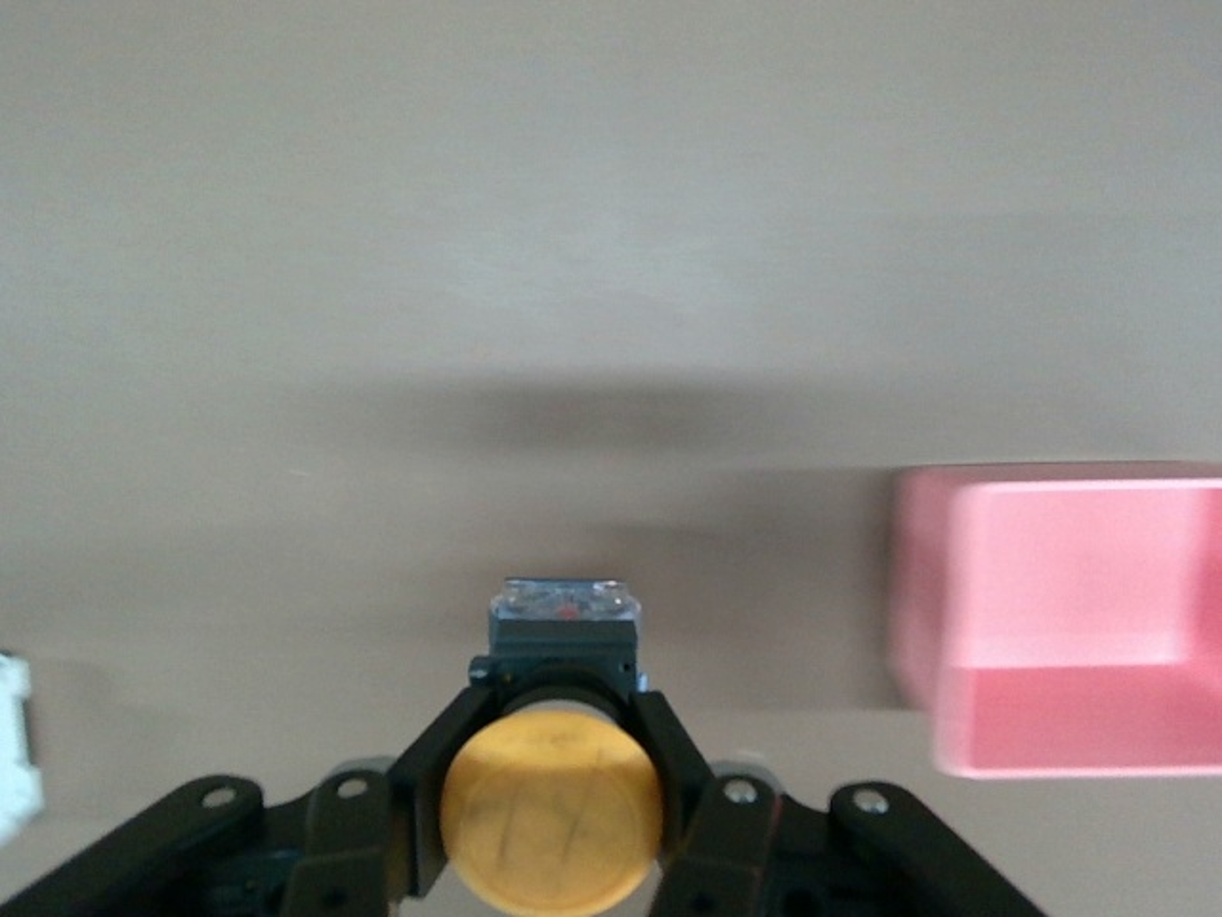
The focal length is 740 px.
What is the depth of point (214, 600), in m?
0.32
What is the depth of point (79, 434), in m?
0.31
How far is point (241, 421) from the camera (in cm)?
31.0
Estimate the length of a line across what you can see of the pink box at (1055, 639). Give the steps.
Physical span ~ 11.8 cm
Opposite edges: (1055, 465), (1055, 774)
Span in the image = 774 - 465 = 309 px
